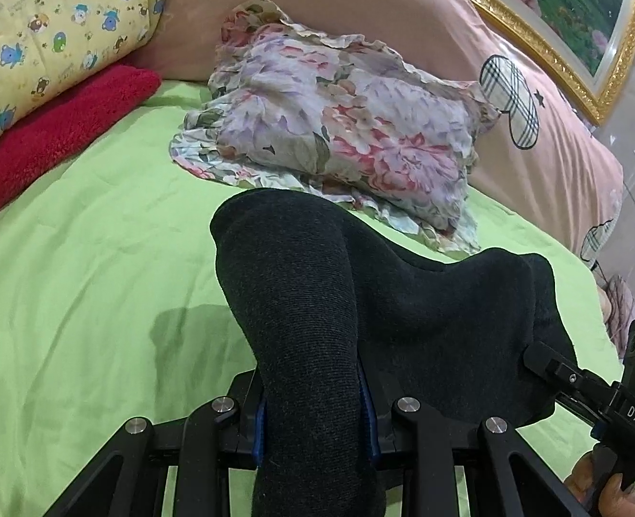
### If I drew a straight line from the spot at pixel (525, 290) to the spot at pixel (260, 139), how long would it be? I need it in inches.
12.6 inches.

### Give me the depth of the spot at pixel (419, 127). I need it in inches.
14.1 inches.

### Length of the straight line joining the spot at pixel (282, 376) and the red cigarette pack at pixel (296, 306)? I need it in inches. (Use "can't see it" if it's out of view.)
can't see it

### The floral ruffled pillow at pixel (341, 127) is less than 20 inches from camera, true? (Use "can't see it" if it's out of view.)
Yes.

